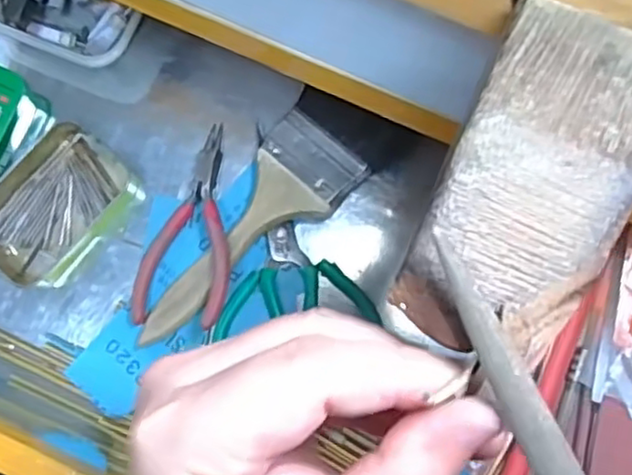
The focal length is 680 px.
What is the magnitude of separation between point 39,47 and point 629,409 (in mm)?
409

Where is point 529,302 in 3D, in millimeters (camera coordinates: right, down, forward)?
(53, 16, 171)

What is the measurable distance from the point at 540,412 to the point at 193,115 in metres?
0.312

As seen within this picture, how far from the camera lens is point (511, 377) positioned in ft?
0.541

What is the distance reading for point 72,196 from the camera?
1.344 feet

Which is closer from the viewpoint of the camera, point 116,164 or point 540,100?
point 540,100

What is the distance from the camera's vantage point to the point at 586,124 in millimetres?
174

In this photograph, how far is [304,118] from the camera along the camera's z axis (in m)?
0.398

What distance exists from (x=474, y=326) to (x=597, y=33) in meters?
0.086

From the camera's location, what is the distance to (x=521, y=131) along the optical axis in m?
0.174

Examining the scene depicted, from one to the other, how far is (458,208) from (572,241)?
2.9 centimetres

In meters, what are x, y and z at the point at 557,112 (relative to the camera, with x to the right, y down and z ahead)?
(0.061, -0.032, 0.175)

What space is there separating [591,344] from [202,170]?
0.809 ft

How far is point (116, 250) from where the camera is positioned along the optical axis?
1.339 ft

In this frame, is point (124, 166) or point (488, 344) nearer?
point (488, 344)

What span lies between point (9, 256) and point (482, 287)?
325 mm

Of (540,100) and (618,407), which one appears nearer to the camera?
(540,100)

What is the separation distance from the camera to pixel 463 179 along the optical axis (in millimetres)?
174

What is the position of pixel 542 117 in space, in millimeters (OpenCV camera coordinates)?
(57, -30, 174)

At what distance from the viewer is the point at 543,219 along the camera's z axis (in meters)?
0.172

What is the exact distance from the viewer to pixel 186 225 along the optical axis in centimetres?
40.3
